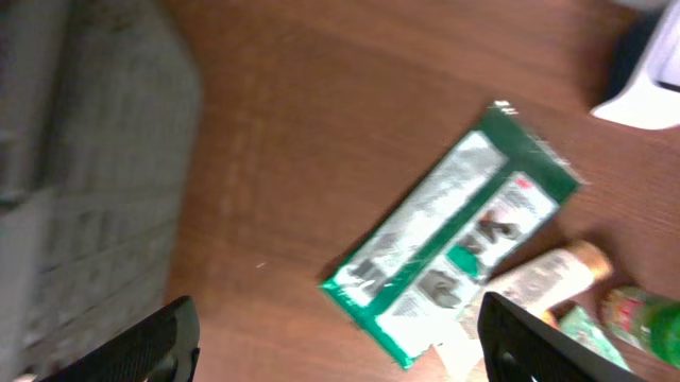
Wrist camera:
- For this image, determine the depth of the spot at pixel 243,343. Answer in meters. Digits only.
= 0.401
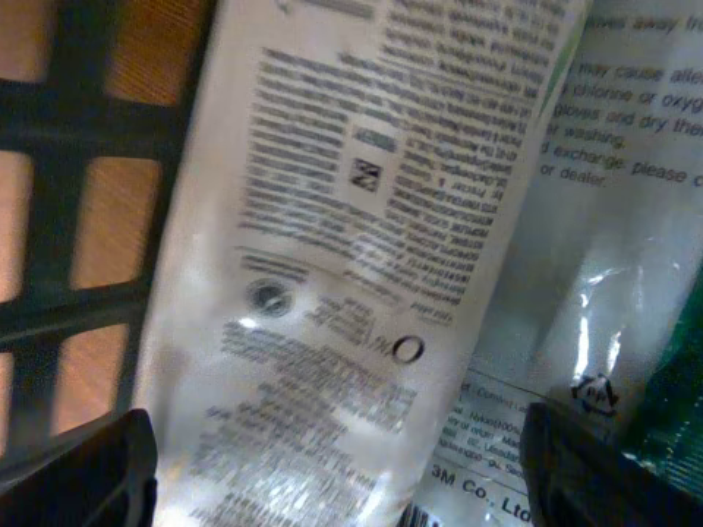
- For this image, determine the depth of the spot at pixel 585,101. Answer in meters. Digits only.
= 0.073
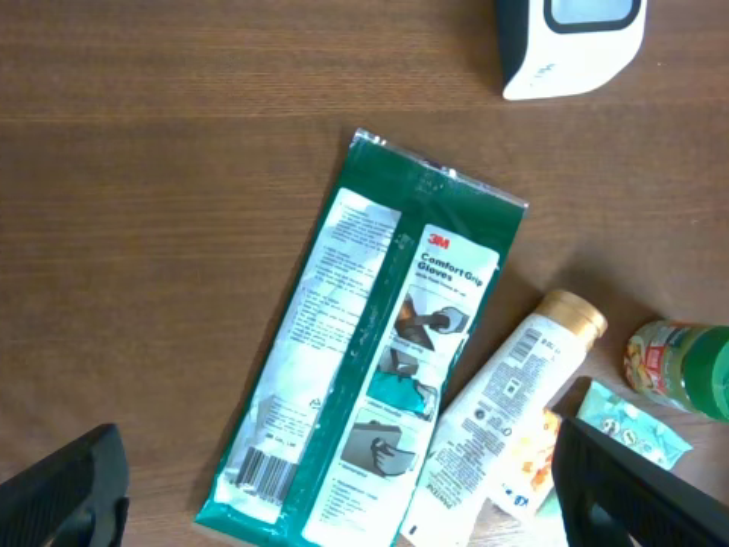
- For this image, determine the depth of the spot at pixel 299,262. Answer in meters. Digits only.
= 0.367
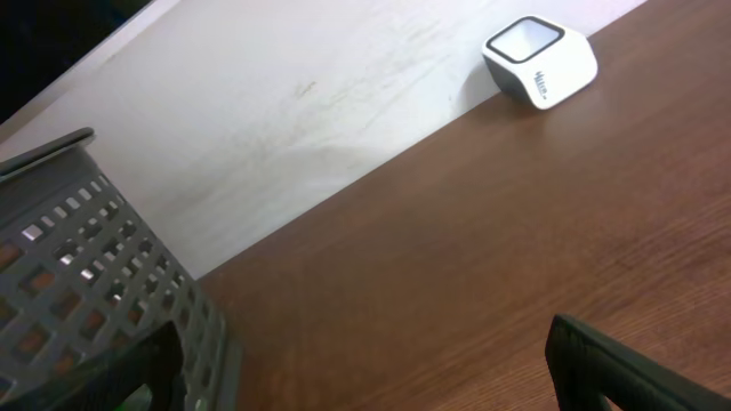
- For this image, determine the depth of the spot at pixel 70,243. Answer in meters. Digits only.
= 0.269
